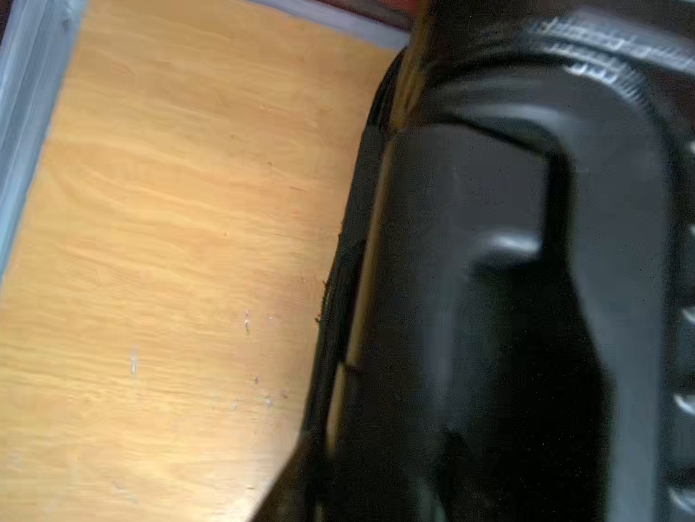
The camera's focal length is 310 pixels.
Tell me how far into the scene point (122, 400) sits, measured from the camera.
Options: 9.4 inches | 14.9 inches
9.4 inches
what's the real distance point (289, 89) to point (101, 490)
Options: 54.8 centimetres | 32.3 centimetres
32.3 centimetres
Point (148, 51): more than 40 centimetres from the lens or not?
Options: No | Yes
No
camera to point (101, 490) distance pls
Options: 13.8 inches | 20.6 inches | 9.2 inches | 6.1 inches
9.2 inches
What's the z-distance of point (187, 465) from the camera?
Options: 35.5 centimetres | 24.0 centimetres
24.0 centimetres
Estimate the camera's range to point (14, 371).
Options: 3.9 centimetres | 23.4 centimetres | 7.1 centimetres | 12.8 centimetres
23.4 centimetres
